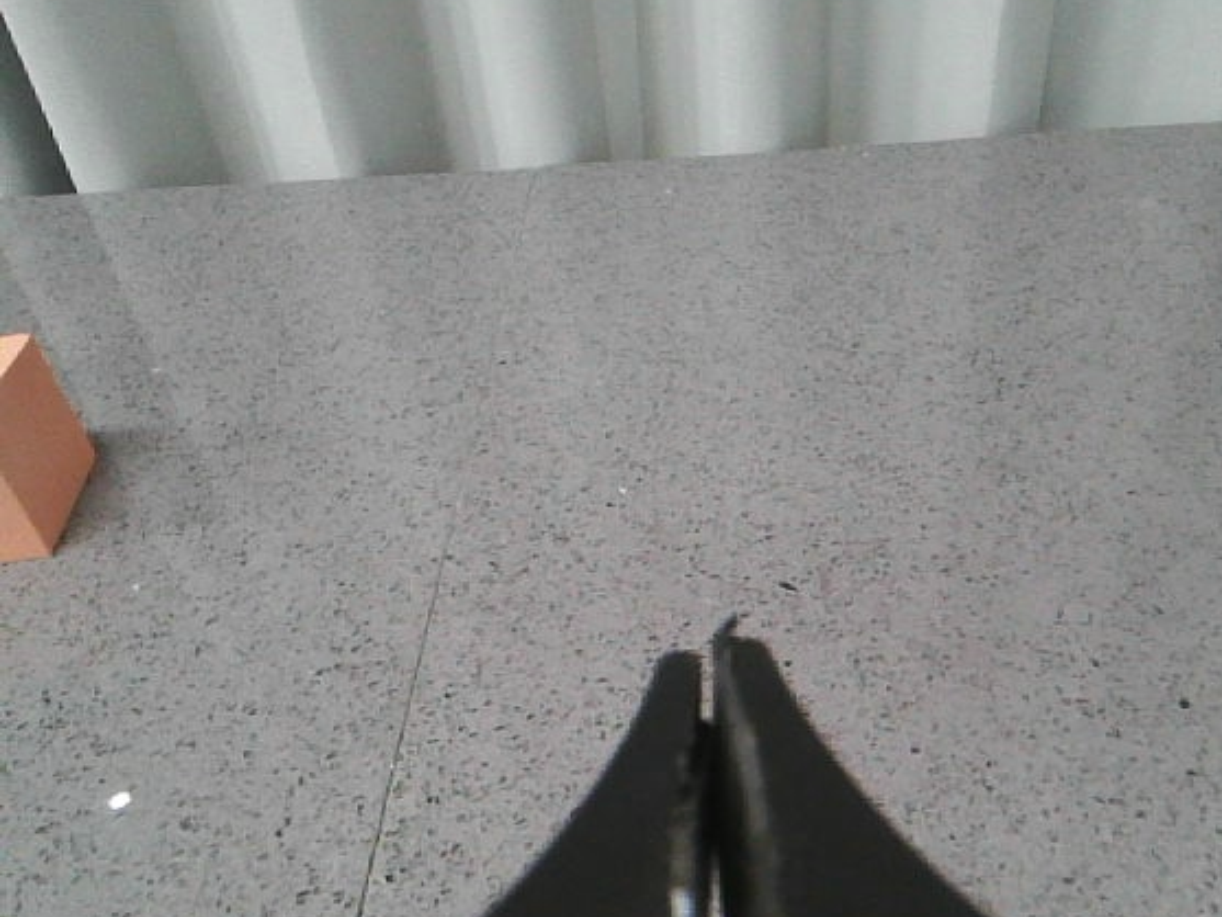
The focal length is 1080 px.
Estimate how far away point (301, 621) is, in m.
0.37
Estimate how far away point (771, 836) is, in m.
0.08
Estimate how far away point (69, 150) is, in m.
0.64
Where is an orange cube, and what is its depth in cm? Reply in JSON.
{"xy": [47, 450], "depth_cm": 41.1}
